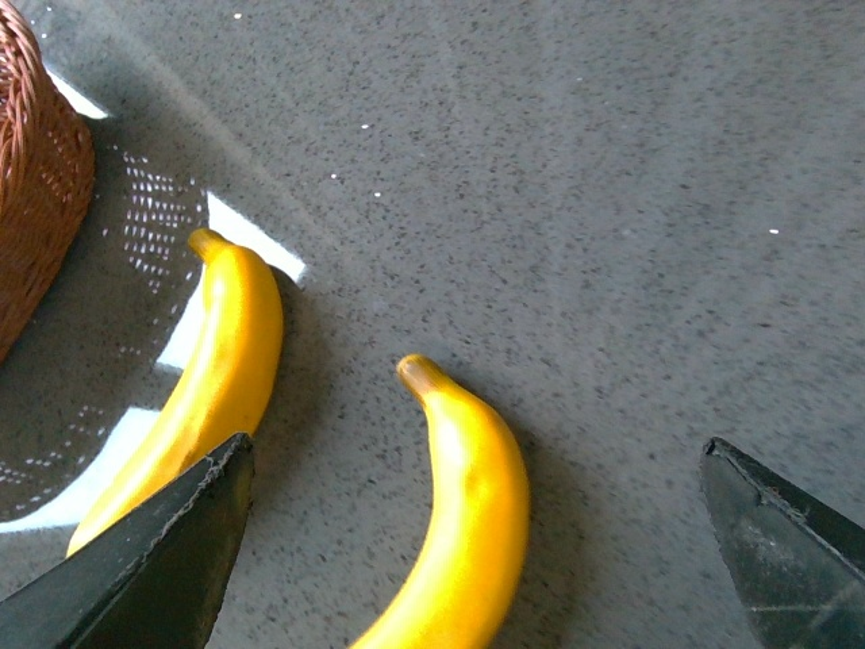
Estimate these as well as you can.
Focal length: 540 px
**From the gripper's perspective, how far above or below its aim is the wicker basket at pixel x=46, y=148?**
up 9mm

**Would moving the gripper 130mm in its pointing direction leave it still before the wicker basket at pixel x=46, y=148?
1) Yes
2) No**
1

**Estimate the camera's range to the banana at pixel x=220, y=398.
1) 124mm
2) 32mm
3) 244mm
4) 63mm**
3

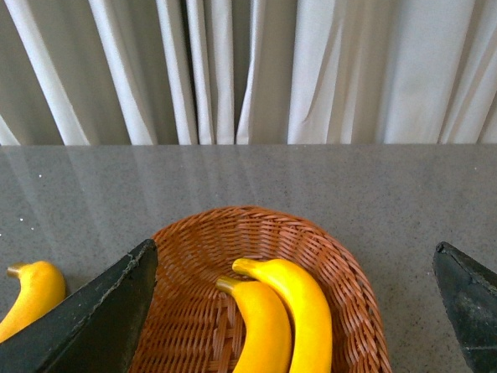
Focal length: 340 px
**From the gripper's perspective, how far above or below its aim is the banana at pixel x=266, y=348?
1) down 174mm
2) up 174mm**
1

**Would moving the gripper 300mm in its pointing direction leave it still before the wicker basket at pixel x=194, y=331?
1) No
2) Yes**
1

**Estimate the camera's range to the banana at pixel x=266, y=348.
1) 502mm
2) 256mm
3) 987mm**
2

